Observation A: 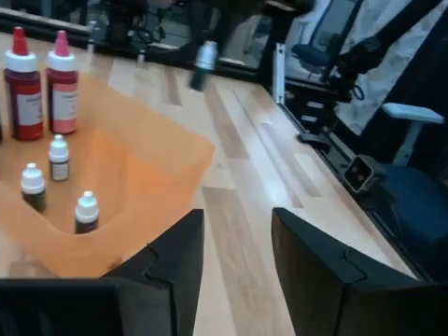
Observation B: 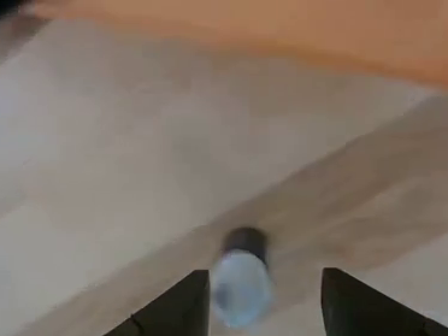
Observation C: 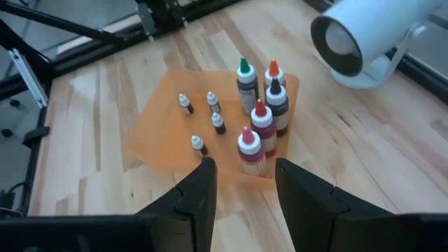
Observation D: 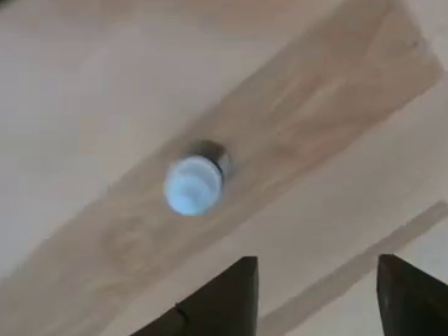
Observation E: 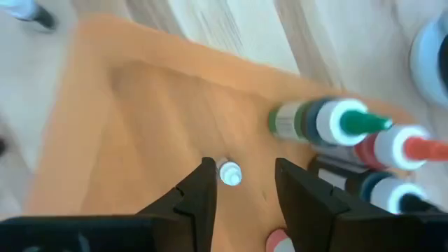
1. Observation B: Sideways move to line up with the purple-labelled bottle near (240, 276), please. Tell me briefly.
Just about 0.8 cm to the left.
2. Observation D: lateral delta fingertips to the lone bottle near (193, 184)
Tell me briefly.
Estimate: 4.0 cm to the left.
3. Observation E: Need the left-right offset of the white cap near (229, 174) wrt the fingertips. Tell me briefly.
Just about 0.6 cm to the left.
